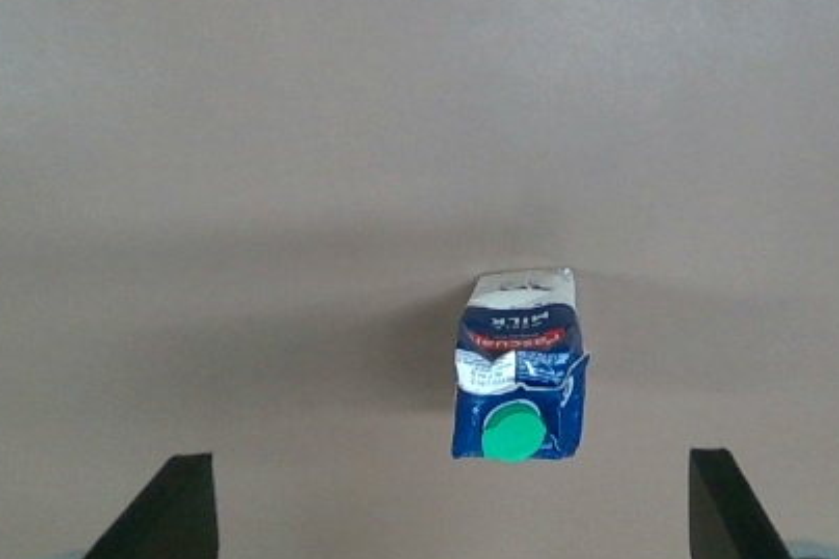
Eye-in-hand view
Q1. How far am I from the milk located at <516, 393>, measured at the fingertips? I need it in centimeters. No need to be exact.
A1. 27

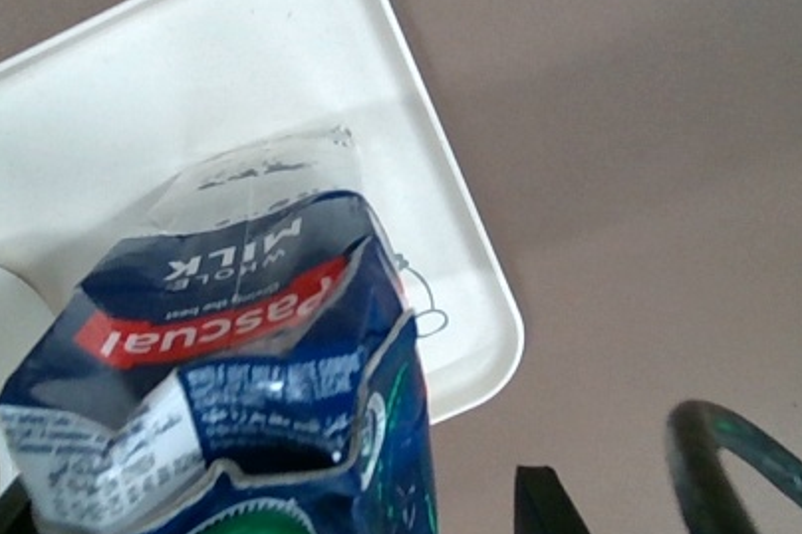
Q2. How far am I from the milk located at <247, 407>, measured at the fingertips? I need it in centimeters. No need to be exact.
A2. 6

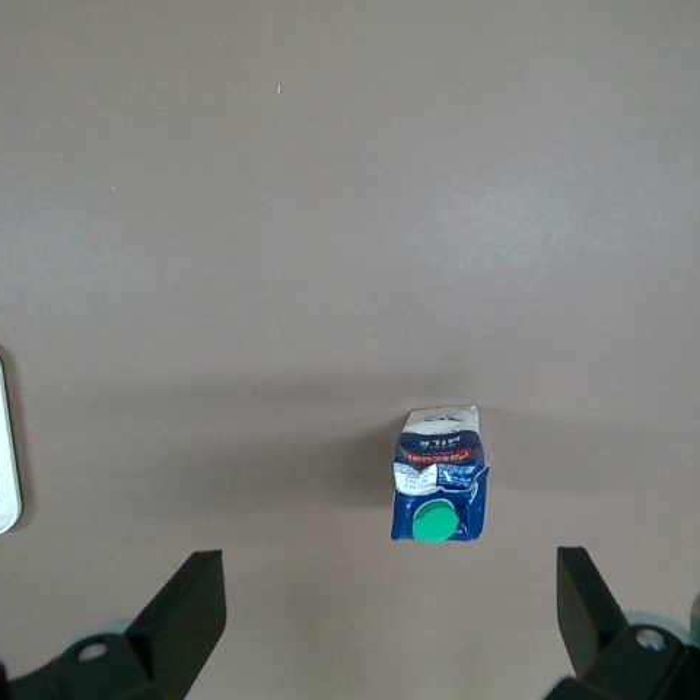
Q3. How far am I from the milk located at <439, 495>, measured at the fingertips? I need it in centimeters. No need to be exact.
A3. 26

